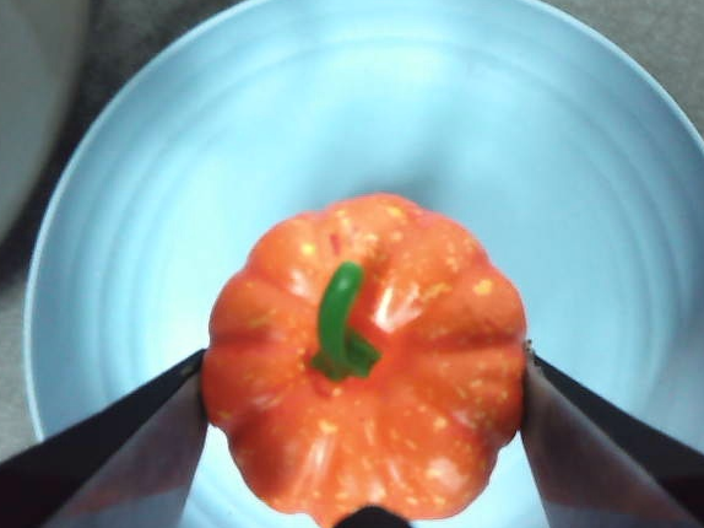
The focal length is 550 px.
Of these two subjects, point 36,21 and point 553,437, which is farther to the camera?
point 36,21

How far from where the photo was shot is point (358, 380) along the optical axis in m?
0.110

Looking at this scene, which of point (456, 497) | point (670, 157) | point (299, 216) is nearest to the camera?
point (456, 497)

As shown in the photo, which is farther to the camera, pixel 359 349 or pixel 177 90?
pixel 177 90

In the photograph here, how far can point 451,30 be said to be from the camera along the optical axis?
6.59 inches

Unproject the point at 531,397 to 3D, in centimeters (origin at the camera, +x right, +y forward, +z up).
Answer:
(3.8, 11.7, -2.8)

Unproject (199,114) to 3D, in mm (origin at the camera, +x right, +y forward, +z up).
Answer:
(-47, 170, 46)

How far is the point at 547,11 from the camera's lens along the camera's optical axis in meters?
0.157

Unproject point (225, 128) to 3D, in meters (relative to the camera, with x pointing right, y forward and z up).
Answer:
(-0.040, 0.174, 0.043)

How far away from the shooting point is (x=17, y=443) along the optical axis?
18.3cm

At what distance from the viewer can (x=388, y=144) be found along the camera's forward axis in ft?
0.588

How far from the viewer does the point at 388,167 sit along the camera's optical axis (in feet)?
0.588

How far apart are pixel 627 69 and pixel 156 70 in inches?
5.26

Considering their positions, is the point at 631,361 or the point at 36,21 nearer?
the point at 36,21

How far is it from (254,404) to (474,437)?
0.139ft

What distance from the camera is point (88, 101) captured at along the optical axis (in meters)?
0.184

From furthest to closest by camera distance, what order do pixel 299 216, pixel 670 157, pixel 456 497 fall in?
pixel 670 157 → pixel 299 216 → pixel 456 497

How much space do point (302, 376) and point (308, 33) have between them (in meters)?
0.108

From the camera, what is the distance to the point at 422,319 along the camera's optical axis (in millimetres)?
111

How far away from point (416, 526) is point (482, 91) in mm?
137

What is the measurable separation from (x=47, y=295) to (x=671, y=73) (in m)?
0.206

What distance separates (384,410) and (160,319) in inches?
3.84

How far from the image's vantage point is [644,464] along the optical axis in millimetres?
82
